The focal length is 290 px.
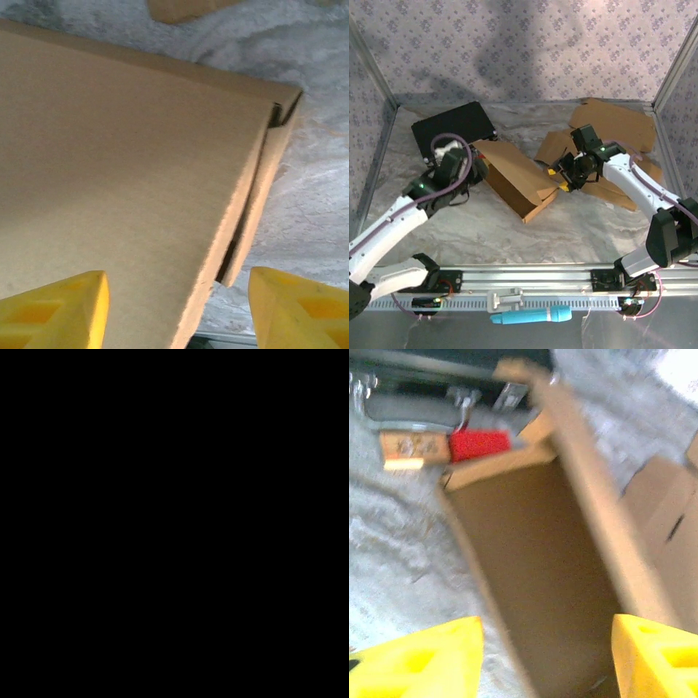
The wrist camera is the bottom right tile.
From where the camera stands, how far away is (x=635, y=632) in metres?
0.073

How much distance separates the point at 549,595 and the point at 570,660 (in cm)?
6.9

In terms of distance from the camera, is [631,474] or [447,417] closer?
[447,417]

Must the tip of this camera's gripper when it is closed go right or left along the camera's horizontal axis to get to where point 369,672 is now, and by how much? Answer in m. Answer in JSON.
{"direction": "left", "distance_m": 0.040}

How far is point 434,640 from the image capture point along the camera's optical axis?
0.244 ft

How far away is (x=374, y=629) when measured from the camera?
0.246m

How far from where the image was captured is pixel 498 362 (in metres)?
0.283

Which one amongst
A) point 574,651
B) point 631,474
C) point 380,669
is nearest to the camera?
point 380,669

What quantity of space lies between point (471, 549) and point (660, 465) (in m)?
0.327

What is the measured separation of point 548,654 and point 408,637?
9.48 inches

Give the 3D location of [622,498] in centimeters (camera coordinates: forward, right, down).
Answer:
(40.4, 14.3, -3.5)

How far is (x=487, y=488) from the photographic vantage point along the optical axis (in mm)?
301

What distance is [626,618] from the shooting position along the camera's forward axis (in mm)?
82

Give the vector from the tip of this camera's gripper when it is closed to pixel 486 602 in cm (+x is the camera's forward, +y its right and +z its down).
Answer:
(19.8, -4.5, 4.4)

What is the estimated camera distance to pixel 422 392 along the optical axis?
29.2 centimetres

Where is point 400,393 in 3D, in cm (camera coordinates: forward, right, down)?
(29.5, -12.4, -13.1)

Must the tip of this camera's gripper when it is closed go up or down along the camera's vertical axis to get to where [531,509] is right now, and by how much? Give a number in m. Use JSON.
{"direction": "up", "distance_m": 0.049}

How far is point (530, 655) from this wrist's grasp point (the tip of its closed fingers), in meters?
0.216

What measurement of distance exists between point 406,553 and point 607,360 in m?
0.433

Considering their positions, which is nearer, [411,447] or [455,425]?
[411,447]

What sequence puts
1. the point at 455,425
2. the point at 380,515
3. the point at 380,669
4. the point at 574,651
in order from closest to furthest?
1. the point at 380,669
2. the point at 380,515
3. the point at 574,651
4. the point at 455,425

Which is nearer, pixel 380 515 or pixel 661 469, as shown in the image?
pixel 380 515

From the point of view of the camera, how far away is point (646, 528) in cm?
39.8

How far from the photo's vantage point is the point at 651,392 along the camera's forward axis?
499mm

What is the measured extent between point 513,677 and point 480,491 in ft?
0.630

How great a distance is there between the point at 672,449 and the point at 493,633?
0.434m

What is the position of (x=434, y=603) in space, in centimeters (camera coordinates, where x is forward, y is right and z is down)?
(27.0, -8.3, 7.5)
